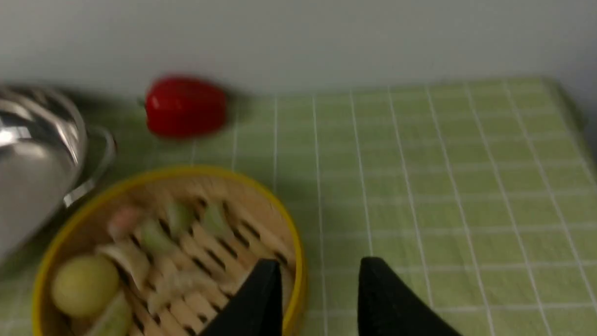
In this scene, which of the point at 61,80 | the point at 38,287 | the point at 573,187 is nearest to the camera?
the point at 38,287

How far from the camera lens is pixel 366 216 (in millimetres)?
446

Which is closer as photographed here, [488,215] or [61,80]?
[488,215]

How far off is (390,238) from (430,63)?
231 millimetres

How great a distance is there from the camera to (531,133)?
49.8 centimetres

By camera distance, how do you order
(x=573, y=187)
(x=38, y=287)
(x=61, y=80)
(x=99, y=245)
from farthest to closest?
(x=61, y=80) → (x=573, y=187) → (x=99, y=245) → (x=38, y=287)

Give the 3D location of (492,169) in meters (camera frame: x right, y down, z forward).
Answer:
(0.206, 0.002, 0.472)

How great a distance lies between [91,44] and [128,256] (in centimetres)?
24.7

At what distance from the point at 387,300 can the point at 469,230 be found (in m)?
0.373

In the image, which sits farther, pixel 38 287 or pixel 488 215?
pixel 488 215

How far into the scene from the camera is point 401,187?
0.465 metres

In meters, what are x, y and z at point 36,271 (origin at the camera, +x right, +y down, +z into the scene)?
(-0.250, 0.099, 0.427)

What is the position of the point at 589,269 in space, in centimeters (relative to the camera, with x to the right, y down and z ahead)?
(26.6, 9.3, 40.2)

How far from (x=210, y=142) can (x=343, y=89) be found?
0.587 feet

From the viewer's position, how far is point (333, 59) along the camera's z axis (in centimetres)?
52.3

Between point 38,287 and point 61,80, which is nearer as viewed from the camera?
point 38,287

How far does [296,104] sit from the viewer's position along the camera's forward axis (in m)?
0.546

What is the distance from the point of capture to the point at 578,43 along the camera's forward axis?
513 mm

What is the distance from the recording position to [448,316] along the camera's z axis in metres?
0.385

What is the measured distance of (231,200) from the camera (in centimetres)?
42.9

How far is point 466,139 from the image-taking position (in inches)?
19.60

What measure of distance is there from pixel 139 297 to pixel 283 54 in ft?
0.978

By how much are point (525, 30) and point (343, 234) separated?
1.007 ft
